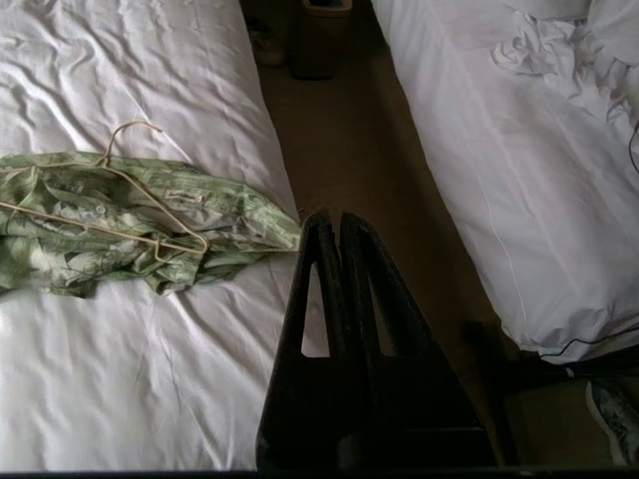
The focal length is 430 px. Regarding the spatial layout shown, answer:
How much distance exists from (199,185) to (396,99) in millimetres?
1224

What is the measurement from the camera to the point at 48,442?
50.9 cm

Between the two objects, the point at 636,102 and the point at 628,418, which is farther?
the point at 628,418

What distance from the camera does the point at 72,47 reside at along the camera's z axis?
2.486 ft

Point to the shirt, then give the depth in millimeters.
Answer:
(68,253), 568 millimeters

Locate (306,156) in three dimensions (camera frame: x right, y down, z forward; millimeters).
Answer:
(-48, -292, 1506)

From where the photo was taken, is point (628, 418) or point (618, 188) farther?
point (628, 418)

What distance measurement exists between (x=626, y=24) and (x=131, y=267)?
107.6cm

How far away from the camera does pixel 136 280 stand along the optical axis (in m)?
0.600

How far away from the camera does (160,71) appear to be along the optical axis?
2.515ft

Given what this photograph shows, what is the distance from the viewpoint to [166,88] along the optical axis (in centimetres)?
75.3

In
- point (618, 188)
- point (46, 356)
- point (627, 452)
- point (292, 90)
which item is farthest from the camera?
point (292, 90)

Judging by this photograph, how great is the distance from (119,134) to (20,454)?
481mm

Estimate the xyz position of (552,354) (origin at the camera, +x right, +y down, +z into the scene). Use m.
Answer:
(0.489, 0.241, 0.909)

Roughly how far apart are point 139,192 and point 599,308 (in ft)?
2.707

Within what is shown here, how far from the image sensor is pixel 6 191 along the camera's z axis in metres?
0.596

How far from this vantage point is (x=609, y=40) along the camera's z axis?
36.43 inches

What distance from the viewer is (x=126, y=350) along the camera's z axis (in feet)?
1.855
